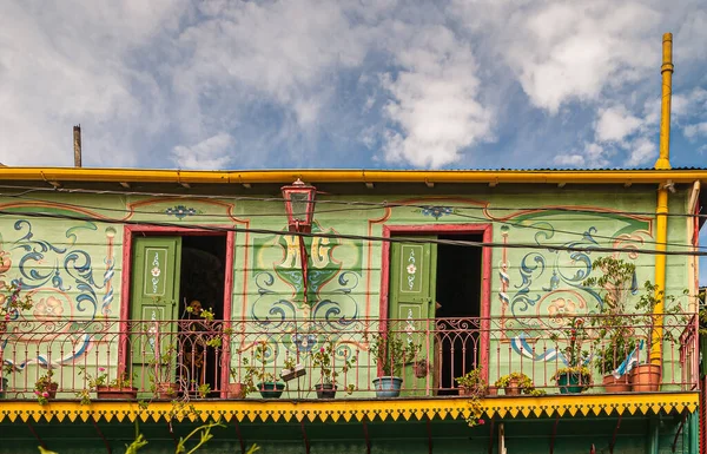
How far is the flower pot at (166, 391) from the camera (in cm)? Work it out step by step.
Opposite edges: (155, 390), (179, 390)
Real span ~ 27.2 cm
Span in the image = 179 - 155 = 24 px
Focal length ~ 1060 px
Distance = focal length * real span / span in the image = 1060 * 27.2 / 24 = 1201.3 cm
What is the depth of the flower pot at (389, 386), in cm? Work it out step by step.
Opposite edges: (372, 382), (402, 382)
Real span ~ 34.3 cm
Span in the image = 402 - 372 = 30 px
Distance = focal length * real span / span in the image = 1060 * 34.3 / 30 = 1211.9 cm
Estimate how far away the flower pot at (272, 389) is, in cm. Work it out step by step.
Opposite edges: (256, 386), (285, 386)
Real span ~ 32.1 cm
Span in the image = 285 - 256 = 29 px
Distance = focal length * real span / span in the image = 1060 * 32.1 / 29 = 1173.3 cm
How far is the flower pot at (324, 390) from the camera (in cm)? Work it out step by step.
Opposite edges: (315, 390), (336, 390)
Real span ~ 24.5 cm
Span in the image = 336 - 315 = 21 px
Distance = focal length * real span / span in the image = 1060 * 24.5 / 21 = 1236.7 cm
